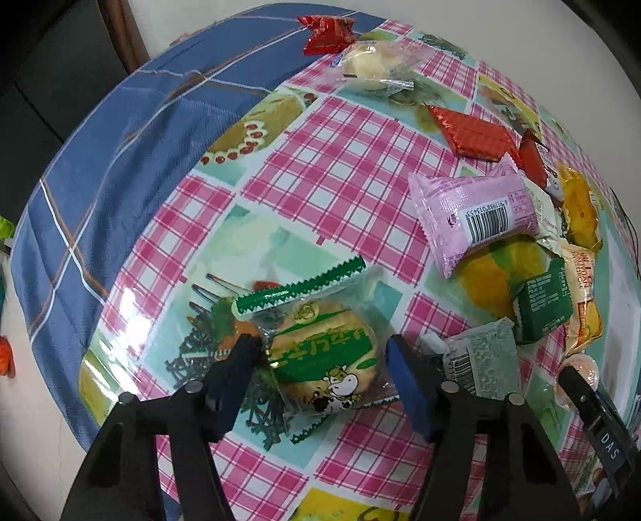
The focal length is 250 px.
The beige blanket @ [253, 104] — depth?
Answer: There isn't a beige blanket in this view.
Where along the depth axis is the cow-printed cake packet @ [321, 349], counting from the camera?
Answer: 0.102m from the camera.
